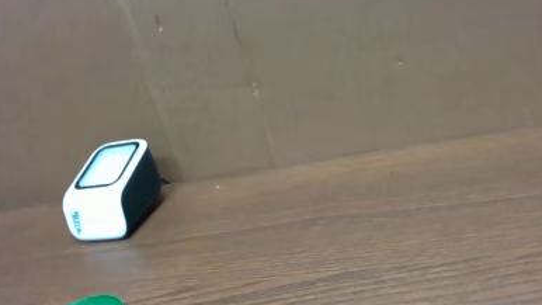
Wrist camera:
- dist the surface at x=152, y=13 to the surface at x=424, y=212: 425 millimetres.
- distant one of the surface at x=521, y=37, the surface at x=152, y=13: The surface at x=152, y=13.
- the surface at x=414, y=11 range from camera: 545 millimetres.
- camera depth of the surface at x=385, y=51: 571 millimetres.
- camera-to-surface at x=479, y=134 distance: 587 millimetres.
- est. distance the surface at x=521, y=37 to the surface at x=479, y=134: 129 millimetres.
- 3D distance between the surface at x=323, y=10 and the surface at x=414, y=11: 110 millimetres.
